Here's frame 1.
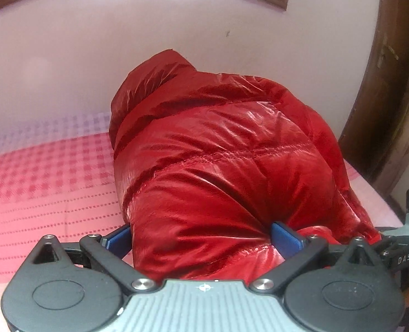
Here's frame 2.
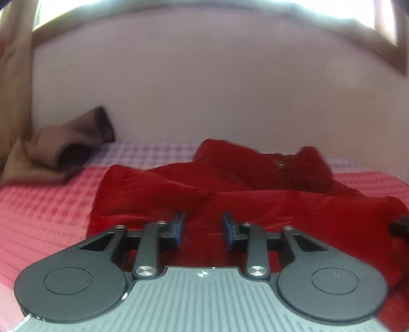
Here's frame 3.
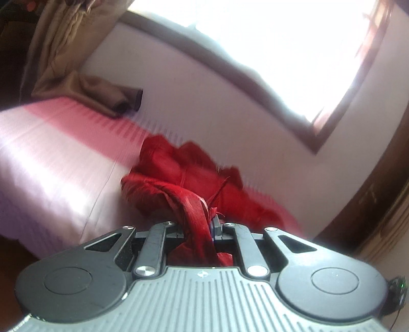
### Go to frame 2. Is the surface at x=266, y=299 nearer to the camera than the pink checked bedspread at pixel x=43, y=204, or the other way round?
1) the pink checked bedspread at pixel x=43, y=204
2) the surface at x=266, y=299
2)

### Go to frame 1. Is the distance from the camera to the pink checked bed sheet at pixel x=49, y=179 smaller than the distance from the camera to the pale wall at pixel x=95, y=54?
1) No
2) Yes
2)

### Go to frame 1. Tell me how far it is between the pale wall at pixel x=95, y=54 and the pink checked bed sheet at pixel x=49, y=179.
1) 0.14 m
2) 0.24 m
2)

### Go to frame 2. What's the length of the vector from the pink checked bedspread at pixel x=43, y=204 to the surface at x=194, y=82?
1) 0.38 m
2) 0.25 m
1)

